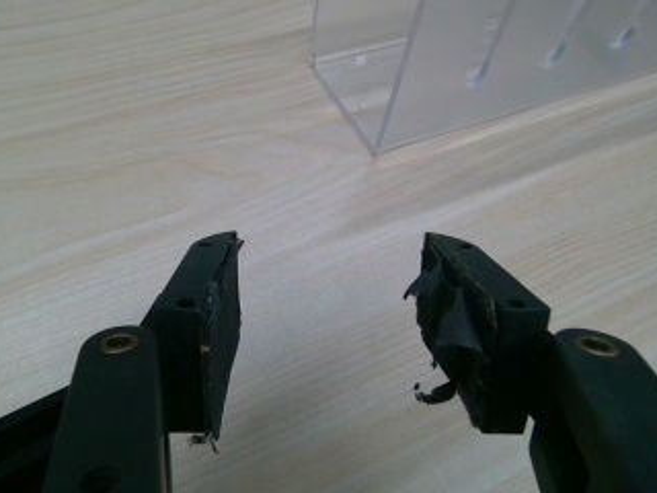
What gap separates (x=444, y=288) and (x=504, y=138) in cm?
13.9

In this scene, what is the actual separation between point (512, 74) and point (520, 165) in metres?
0.038

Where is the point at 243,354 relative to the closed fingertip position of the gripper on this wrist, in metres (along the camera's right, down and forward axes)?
(-0.028, 0.027, 0.026)

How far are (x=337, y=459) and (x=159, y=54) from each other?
0.194 meters

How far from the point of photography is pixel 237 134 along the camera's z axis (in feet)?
0.619

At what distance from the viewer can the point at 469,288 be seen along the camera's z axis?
0.085m

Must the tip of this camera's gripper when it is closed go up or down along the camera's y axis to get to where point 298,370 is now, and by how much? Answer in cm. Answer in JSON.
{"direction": "down", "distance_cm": 3.2}

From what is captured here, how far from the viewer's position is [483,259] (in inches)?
3.59

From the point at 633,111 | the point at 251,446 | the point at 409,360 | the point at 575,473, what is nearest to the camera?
the point at 575,473

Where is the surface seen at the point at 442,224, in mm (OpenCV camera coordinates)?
(44, -8, 177)

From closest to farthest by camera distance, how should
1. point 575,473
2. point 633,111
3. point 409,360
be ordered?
point 575,473 < point 409,360 < point 633,111

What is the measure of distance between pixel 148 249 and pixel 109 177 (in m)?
0.038

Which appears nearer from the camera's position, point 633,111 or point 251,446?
point 251,446

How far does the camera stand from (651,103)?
0.761 feet

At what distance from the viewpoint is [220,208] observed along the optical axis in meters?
0.168

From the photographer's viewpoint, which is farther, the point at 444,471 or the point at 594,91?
the point at 594,91

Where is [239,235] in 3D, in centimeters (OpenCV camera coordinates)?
(-3.3, -0.4, 16.3)

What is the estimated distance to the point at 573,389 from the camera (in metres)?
0.064

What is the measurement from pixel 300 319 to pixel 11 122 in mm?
149

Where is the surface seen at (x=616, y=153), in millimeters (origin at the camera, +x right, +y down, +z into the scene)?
(129, -42, 210)

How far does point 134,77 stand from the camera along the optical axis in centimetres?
20.0

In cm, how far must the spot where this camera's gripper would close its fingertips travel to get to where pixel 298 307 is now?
4.1

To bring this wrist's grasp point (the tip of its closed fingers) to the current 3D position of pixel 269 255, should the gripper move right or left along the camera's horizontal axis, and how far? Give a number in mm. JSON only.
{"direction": "left", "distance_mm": 22}

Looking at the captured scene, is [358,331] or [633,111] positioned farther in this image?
[633,111]

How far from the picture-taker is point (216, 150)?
0.183 m

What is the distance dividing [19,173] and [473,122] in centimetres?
19.2

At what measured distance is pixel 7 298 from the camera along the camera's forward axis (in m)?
0.138
